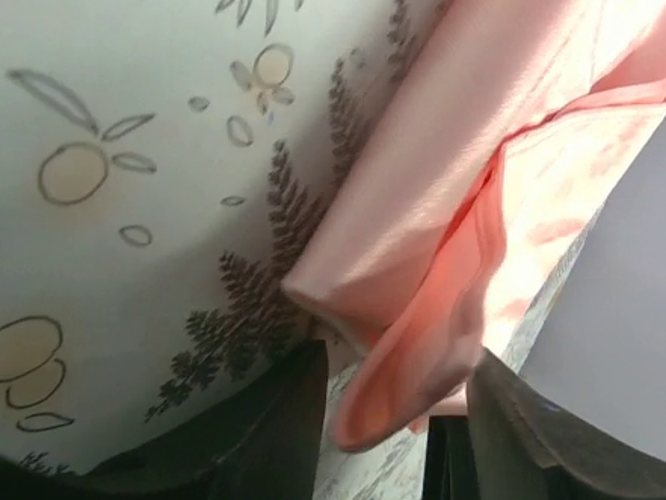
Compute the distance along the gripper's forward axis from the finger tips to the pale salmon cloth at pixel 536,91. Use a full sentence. Only counting the approach direction, the pale salmon cloth at pixel 536,91 is forward of the fingertip plane by 1.3in.
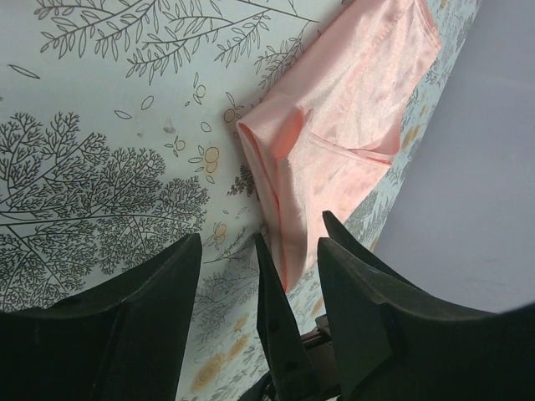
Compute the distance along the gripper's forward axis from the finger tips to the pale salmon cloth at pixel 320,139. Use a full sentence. Only counting the approach direction, the pale salmon cloth at pixel 320,139 is forward of the fingertip plane by 5.4in.
